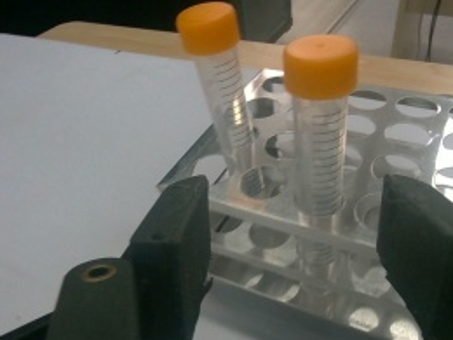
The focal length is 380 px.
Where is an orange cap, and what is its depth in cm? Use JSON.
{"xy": [321, 56], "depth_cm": 9.9}
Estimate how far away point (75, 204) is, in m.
0.257
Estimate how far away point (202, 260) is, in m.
0.095
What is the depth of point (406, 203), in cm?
8.7
